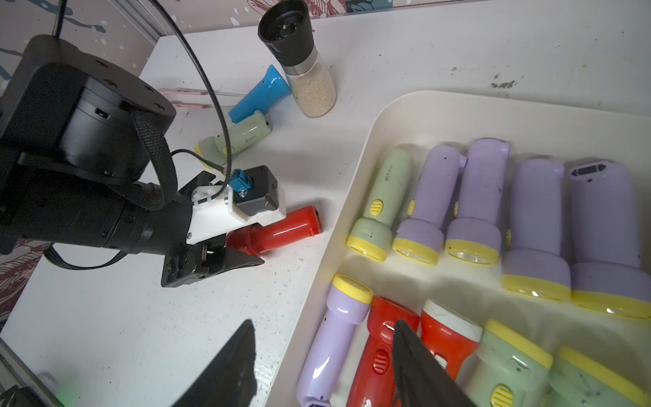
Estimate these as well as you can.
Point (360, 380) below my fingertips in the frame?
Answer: yes
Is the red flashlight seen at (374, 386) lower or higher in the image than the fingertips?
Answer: lower
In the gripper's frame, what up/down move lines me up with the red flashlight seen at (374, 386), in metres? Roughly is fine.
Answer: down by 0.14 metres
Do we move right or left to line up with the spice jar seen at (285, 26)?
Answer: left
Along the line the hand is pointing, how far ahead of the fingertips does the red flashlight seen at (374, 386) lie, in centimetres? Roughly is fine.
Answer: 5 centimetres
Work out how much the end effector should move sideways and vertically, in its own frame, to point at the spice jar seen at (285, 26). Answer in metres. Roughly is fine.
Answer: left by 0.05 metres, up by 0.14 metres
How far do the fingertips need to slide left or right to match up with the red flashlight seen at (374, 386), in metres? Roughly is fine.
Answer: right by 0.04 metres
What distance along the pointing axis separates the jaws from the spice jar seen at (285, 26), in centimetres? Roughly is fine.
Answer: 26 centimetres
